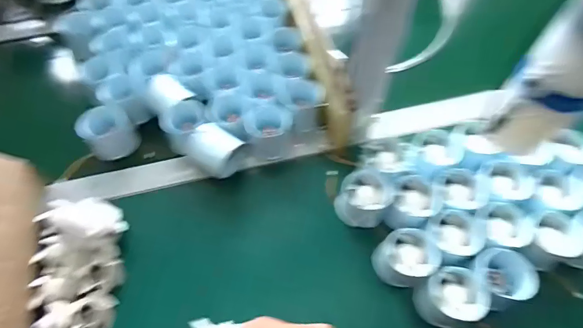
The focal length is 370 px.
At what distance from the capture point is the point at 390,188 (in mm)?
430

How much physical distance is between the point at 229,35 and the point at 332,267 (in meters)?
0.398

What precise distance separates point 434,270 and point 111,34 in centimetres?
55.3

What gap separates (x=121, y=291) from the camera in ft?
1.364

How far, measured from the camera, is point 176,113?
485 mm

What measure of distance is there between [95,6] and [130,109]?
22.4 cm

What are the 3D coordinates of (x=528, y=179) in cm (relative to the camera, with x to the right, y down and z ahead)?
(28.1, 1.9, 43.6)

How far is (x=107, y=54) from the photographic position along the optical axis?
0.539m

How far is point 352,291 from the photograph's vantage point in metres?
0.579

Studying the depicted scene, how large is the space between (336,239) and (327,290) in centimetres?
8.1

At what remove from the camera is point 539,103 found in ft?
0.884

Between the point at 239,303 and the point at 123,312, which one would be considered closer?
the point at 123,312

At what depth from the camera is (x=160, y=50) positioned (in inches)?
21.37

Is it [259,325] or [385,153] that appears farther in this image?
[385,153]

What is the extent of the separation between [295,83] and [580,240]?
38.0 cm

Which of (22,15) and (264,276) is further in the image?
(22,15)

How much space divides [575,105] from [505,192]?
208 millimetres

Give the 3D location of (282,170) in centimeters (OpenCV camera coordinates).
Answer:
(-1.4, 0.9, 55.9)

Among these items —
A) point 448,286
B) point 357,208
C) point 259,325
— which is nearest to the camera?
point 259,325

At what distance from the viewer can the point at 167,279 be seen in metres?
0.461

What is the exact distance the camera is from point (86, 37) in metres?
0.562

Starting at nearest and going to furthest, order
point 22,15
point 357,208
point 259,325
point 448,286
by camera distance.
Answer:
point 259,325
point 448,286
point 357,208
point 22,15

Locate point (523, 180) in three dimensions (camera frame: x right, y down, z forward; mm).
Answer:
(276, 20, 438)
